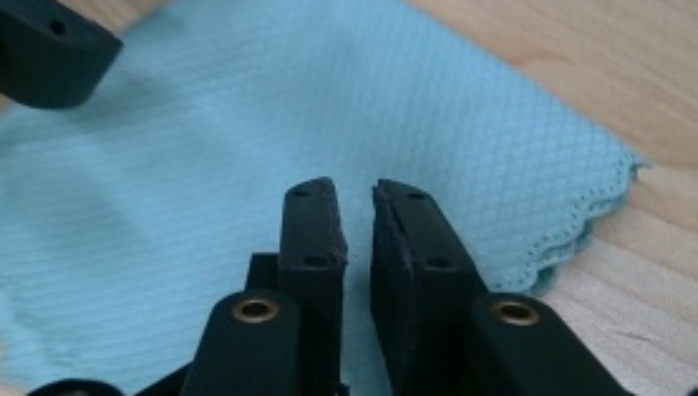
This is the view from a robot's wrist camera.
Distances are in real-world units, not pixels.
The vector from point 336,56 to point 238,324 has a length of 93 mm.
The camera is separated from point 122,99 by 139 mm.
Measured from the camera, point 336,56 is 142 mm away.
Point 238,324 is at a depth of 65 mm.
